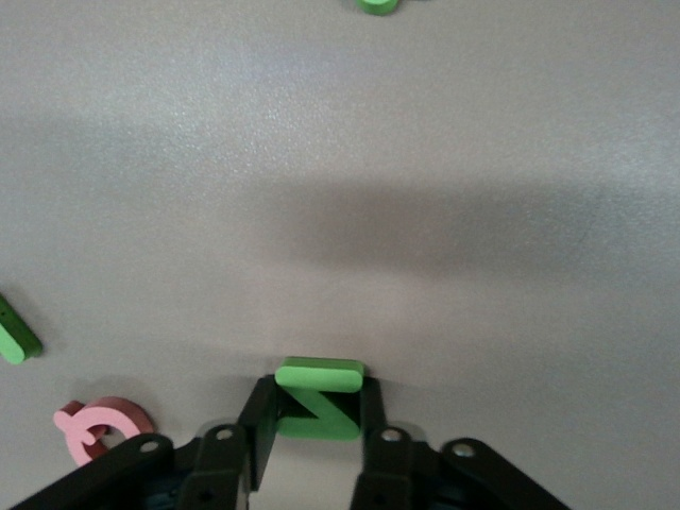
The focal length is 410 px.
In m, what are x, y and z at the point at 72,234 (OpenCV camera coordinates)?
(-0.100, -0.009, 0.150)

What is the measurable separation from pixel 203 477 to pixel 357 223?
0.09 metres

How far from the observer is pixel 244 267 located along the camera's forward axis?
149 millimetres

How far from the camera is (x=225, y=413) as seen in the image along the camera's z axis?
0.16 metres

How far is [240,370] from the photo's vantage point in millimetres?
157

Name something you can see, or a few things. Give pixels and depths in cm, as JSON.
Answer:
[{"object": "pink letter", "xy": [101, 429], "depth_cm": 16.3}, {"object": "green letter", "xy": [319, 398], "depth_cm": 14.9}]

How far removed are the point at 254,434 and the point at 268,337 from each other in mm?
38

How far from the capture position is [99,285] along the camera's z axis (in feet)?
0.51

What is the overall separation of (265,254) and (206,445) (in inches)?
2.53

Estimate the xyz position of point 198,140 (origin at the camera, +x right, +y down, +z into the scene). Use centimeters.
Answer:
(-5.0, -4.1, 14.1)

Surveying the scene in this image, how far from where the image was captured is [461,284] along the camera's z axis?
0.477ft

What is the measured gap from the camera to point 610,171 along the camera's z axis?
5.30 inches

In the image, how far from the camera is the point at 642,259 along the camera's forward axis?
14.0 centimetres

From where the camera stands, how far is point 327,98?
13.5cm

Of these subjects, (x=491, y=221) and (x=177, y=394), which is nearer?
(x=491, y=221)

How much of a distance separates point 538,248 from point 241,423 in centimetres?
11.3

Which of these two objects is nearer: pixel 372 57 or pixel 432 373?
pixel 372 57
